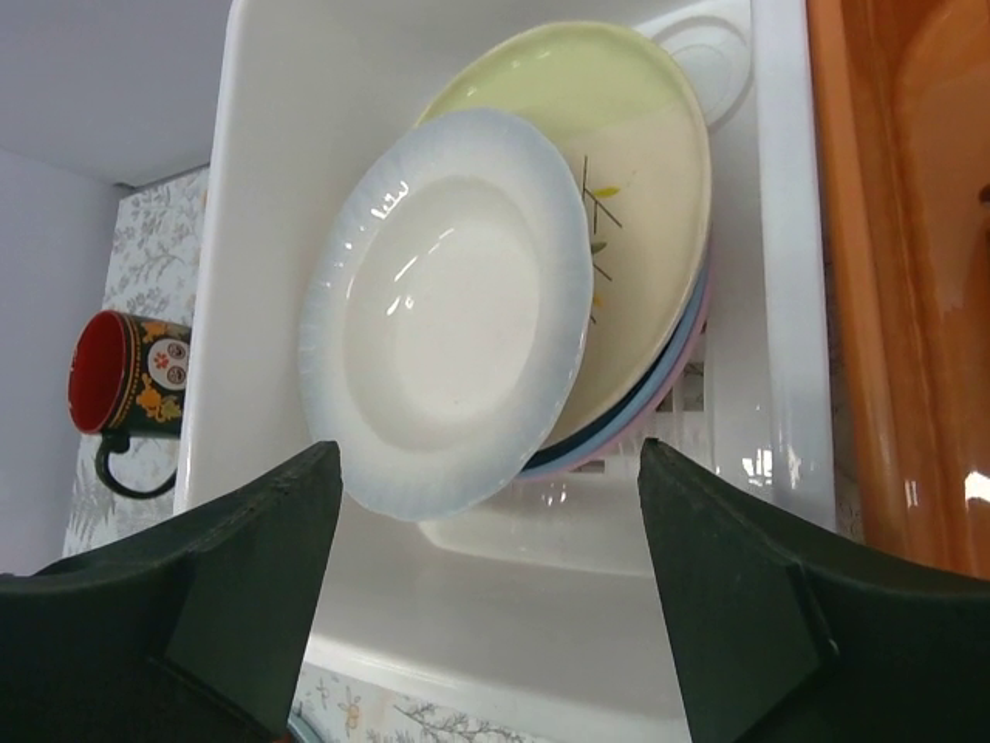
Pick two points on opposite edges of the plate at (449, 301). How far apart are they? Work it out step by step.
Physical size ≈ 17.3 cm
Edges: (384, 512), (511, 115)
Size in the image = √((511 - 384)² + (512 - 115)²) = 417 px
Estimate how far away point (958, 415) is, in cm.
23.6
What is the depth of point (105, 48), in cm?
48.7
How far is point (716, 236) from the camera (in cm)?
30.4
